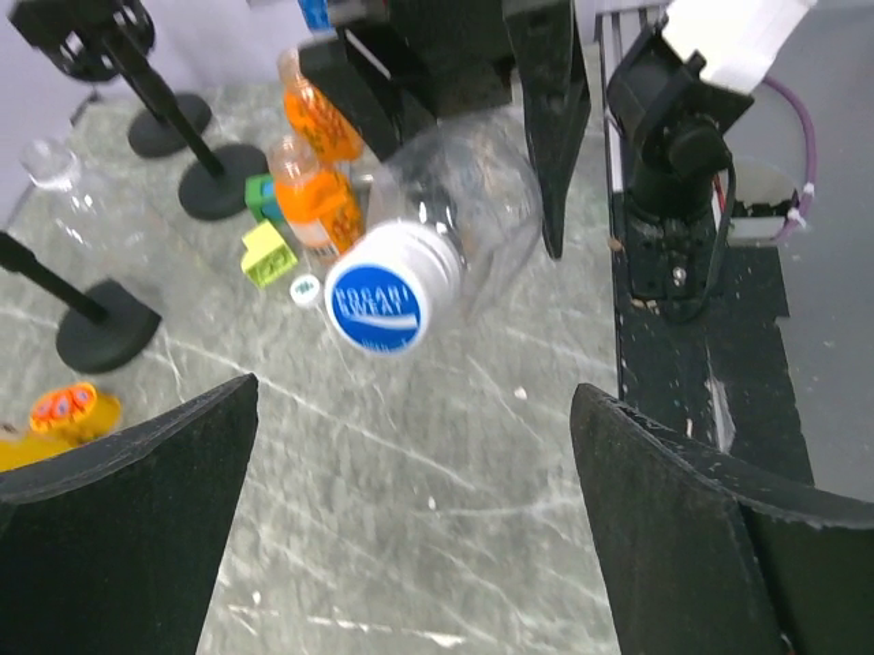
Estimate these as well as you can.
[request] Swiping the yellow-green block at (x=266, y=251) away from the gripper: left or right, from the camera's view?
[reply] left
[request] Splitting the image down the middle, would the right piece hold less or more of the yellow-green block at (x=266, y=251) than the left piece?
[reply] less
